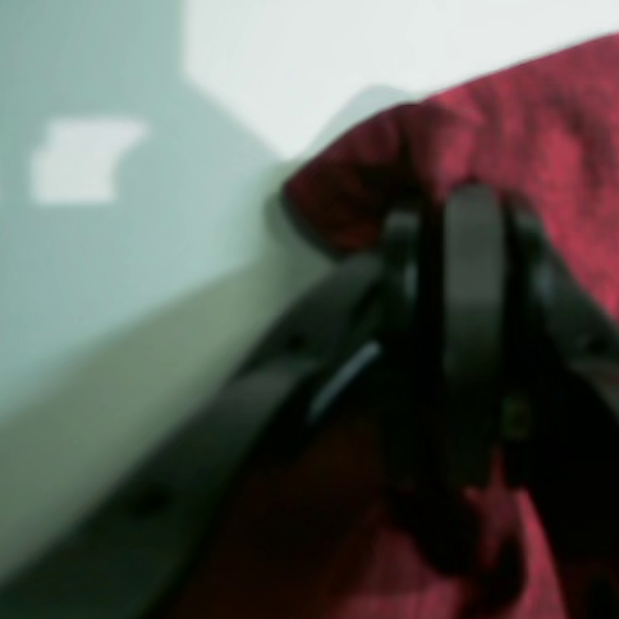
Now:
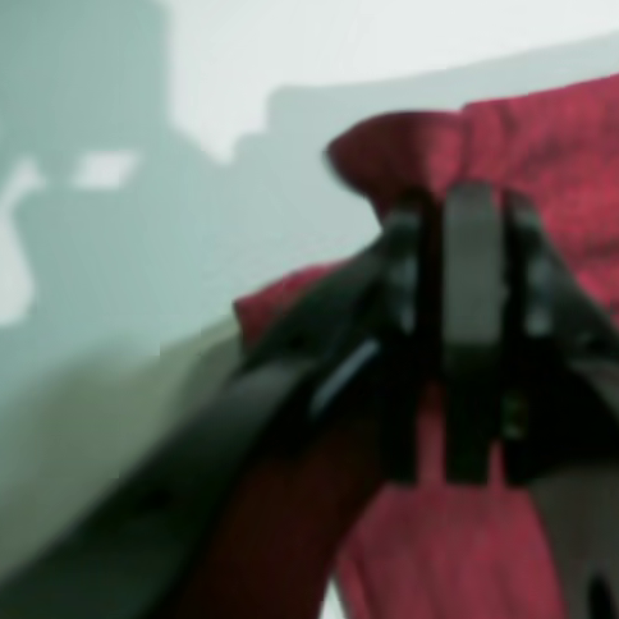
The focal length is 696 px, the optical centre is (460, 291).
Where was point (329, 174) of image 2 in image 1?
hidden
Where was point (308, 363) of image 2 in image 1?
on the gripper
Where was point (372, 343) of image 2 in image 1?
on the gripper
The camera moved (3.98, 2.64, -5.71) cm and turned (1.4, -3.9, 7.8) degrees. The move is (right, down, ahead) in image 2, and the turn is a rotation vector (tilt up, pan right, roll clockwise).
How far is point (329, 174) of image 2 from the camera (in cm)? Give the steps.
In image 1: hidden, so can't triangulate
Depth by eye ≈ 18.0 cm
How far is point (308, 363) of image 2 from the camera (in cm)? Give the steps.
In image 1: it moves with the camera, so can't triangulate
Depth by eye ≈ 8.4 cm
